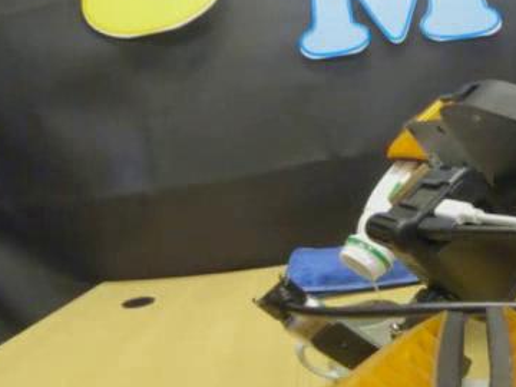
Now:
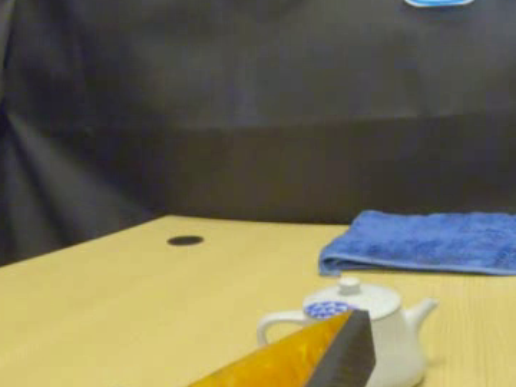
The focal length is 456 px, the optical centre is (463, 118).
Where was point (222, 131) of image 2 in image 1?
[146, 192]
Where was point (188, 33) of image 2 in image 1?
[96, 98]
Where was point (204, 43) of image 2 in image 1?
[114, 107]
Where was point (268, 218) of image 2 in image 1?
[204, 270]
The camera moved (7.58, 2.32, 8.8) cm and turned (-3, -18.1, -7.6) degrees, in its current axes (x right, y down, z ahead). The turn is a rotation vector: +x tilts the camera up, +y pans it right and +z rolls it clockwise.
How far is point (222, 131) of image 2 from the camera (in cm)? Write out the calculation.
Match in image 1: (146, 192)
Lens distortion: too large to triangulate
Depth by eye ≈ 70.2 cm
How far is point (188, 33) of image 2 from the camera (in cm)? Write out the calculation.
Match in image 1: (96, 98)
Lens distortion: too large to triangulate
Depth by eye ≈ 69.8 cm
